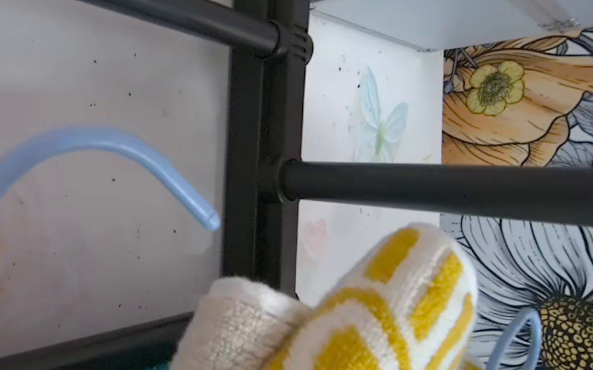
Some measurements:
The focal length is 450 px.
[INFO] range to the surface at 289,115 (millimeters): 288
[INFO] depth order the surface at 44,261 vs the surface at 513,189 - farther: surface at 513,189
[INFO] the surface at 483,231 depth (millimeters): 665
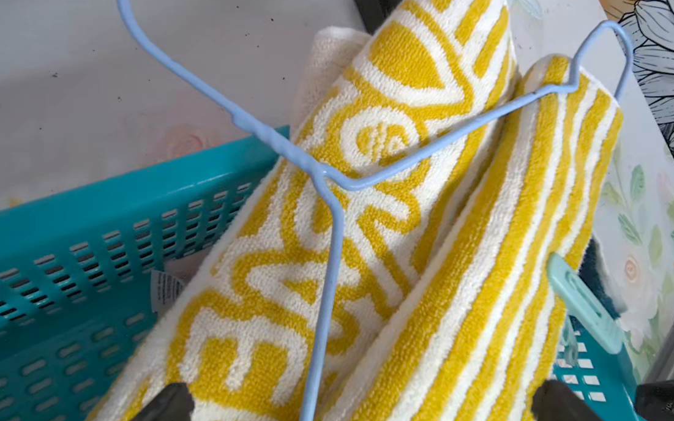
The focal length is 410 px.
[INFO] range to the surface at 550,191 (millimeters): 178
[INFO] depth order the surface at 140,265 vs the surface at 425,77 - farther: surface at 140,265
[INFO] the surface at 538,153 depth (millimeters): 179
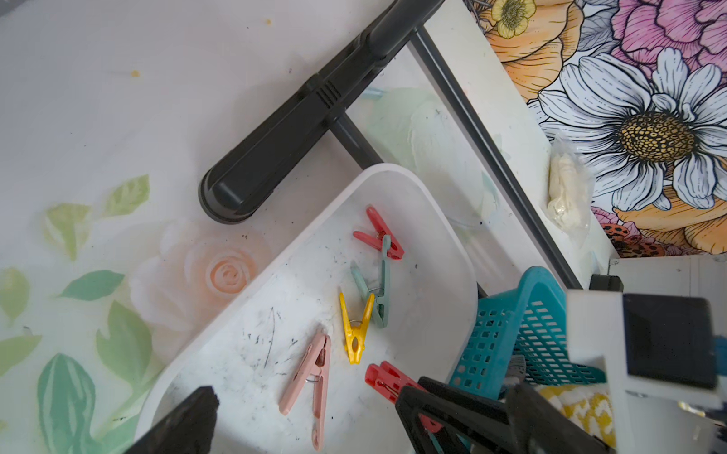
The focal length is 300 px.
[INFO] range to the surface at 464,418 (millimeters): 160
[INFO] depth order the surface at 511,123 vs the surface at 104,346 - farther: surface at 511,123
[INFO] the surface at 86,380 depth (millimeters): 174
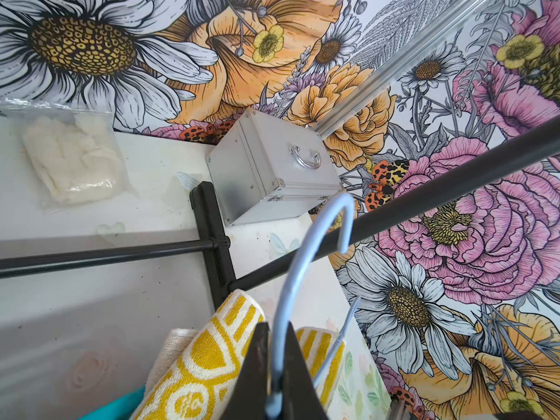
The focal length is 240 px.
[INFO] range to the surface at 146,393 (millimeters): 198
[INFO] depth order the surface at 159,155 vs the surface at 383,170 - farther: surface at 383,170
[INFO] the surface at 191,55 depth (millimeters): 352
